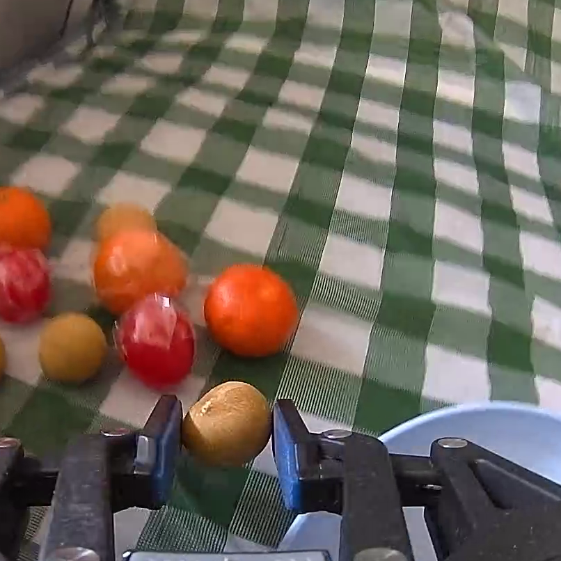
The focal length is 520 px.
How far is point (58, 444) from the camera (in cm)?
17.6
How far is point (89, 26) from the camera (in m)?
0.408
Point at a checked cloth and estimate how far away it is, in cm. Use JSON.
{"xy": [511, 99], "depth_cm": 36.8}
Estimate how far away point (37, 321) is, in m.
0.211
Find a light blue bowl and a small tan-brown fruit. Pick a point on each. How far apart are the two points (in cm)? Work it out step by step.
Light blue bowl: at (546, 461), depth ~ 17.4 cm
Small tan-brown fruit: at (225, 423), depth ~ 12.4 cm
Offset in the image plane ~ 13.5 cm
Depth offset = 17.4 - 12.4 = 5.0 cm
Distance = sqrt(offset in the image plane**2 + depth offset**2) = sqrt(13.5**2 + 5.0**2) = 14.4 cm
